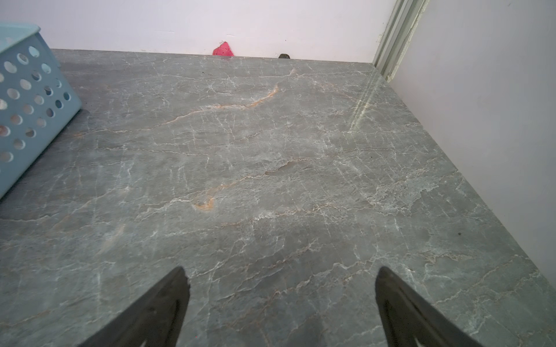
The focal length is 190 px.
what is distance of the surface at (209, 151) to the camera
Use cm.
Its depth is about 23.1 cm.
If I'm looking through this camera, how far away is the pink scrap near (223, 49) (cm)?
Roughly 36.3 cm.
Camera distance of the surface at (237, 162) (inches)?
I'd say 8.8 in.
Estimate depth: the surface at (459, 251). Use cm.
Depth: 18.4 cm.
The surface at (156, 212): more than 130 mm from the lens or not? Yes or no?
yes
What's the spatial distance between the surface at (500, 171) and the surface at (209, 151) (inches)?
Roughly 13.8 in.
